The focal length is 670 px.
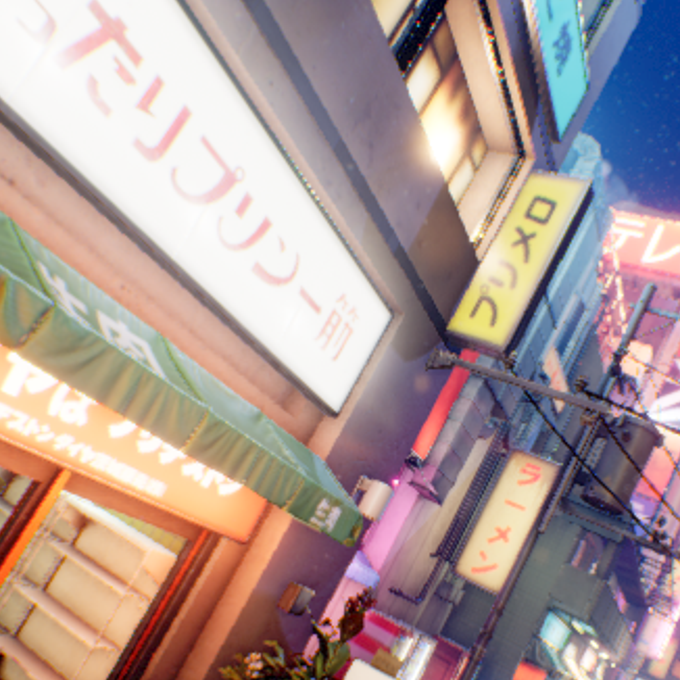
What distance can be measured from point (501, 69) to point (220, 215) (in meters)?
4.33

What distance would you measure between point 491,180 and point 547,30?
179 cm

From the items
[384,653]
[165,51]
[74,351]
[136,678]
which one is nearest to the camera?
[74,351]

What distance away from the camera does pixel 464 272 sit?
8.28m

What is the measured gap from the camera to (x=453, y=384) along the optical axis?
12.4 metres

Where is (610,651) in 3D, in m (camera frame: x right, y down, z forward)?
(10.24, 11.78, 22.78)

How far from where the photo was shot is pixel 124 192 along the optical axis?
4.72 metres

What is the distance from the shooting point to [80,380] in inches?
149

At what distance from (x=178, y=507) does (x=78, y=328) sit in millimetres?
2665

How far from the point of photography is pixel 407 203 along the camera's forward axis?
7.00 m

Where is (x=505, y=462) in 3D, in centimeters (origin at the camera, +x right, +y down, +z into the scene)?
(404, 298, 1550)

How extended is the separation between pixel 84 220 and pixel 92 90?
3.04ft

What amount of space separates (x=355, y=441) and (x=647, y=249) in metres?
43.7

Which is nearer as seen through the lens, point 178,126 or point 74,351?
point 74,351

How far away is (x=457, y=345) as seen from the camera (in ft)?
27.6

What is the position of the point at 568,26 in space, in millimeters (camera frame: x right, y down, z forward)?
(2824, -3723, 8529)

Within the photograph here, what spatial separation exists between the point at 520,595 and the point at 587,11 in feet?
45.7

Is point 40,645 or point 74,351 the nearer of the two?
point 74,351

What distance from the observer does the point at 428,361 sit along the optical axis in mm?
8141

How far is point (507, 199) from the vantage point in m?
8.84

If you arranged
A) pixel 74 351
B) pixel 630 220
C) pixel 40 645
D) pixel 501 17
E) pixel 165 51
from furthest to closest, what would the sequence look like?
pixel 630 220, pixel 501 17, pixel 40 645, pixel 165 51, pixel 74 351

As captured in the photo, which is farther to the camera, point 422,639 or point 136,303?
point 422,639

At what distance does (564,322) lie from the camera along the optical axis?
16273 mm
